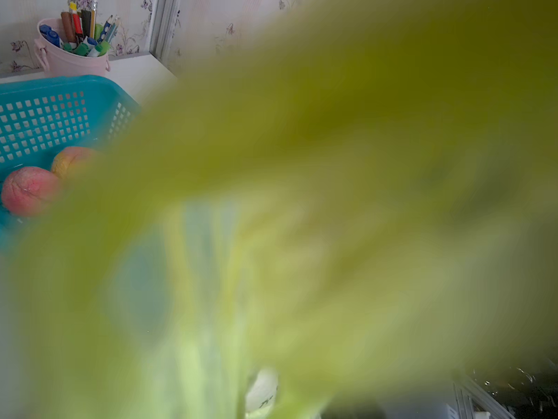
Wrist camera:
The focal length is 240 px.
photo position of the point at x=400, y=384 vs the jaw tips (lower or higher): Lower.
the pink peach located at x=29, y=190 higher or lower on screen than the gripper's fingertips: Higher.
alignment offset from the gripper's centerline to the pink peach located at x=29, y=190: 12.3 inches to the left / 1.3 inches down.
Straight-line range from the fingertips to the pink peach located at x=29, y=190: 15.0 inches.
